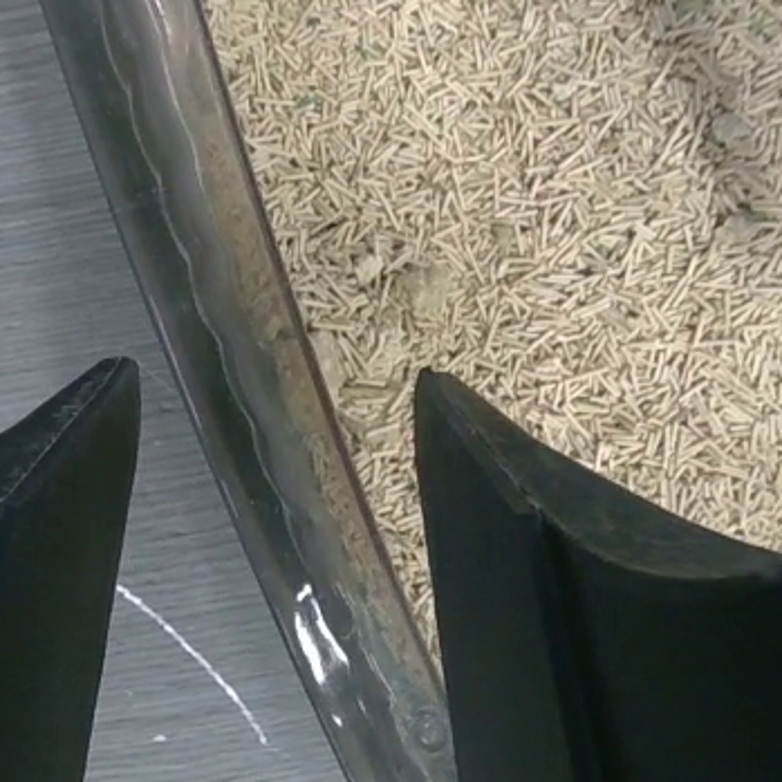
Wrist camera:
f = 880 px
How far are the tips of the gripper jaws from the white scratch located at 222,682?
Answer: 5.7 inches
